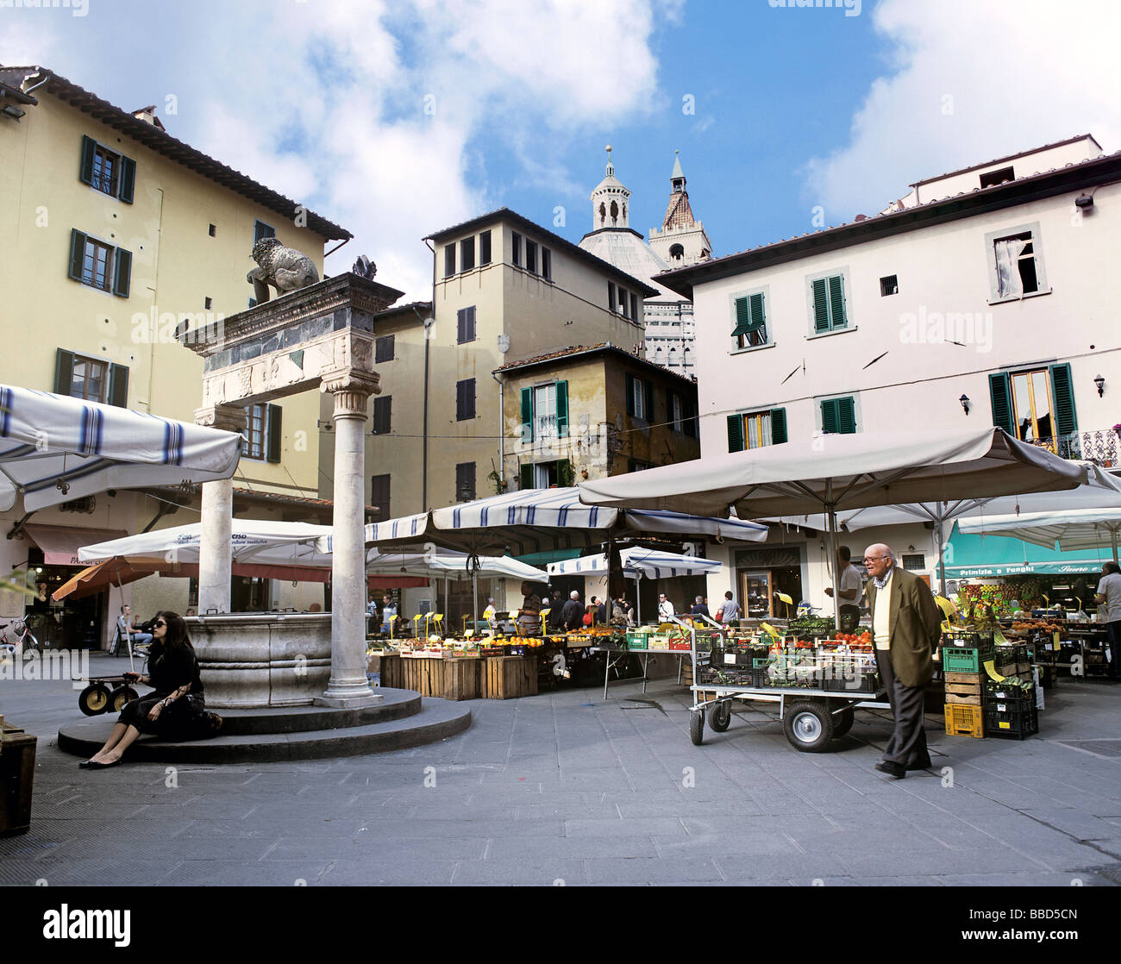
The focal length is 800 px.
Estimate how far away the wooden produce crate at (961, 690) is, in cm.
714.1
